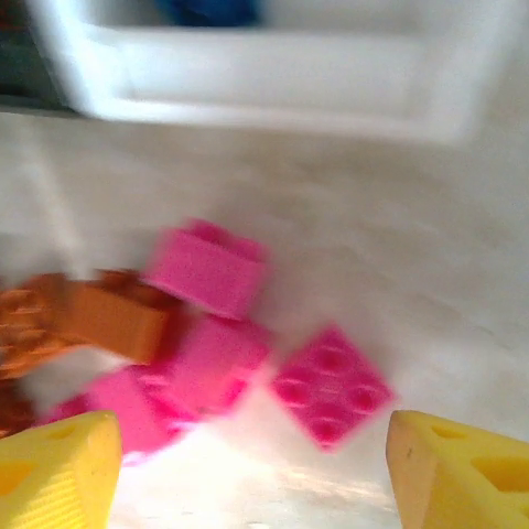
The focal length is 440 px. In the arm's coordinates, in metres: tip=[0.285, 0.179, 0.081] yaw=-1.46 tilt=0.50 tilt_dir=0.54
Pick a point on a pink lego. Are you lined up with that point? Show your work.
Pink lego: pixel (331, 388)
Spot straight below the gripper: (287, 377)
Offset right in the image: about 0.015 m
Offset up in the image: about -0.004 m
Image right, in the arm's axes = (cos(yaw), sin(yaw)) = (cos(-1.46), sin(-1.46)) = (0.111, -0.994)
Image up, in the arm's axes = (-sin(yaw), cos(yaw)) = (0.994, 0.111)
Move = offset right * image right + offset up * image up = 0.015 * (0.111, -0.994) + (-0.004) * (0.994, 0.111) = (-0.002, -0.015) m
New position = tip + move = (0.285, 0.179) + (-0.002, -0.015) = (0.283, 0.164) m
Length of the move = sqrt((-0.002)^2 + (-0.015)^2) = 0.015 m
Lined up (within 0.02 m)? 0.015 < 0.02, so yes
